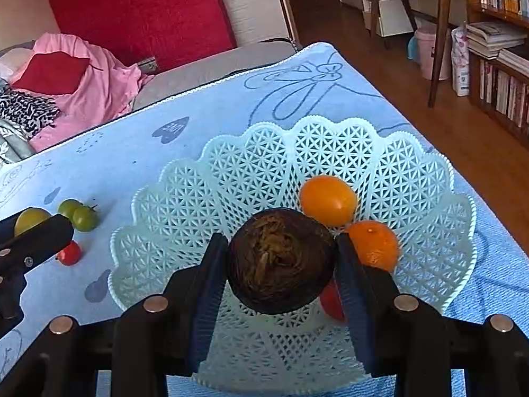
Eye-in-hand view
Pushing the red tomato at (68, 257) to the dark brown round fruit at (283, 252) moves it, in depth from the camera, closer
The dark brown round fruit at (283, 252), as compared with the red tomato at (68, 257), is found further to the right in the image.
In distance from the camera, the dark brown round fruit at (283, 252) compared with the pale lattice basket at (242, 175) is closer.
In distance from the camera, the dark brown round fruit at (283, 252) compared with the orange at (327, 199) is closer.
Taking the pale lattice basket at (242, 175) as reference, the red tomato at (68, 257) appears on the left side in the photo.
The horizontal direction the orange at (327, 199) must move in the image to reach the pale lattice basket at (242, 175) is left.
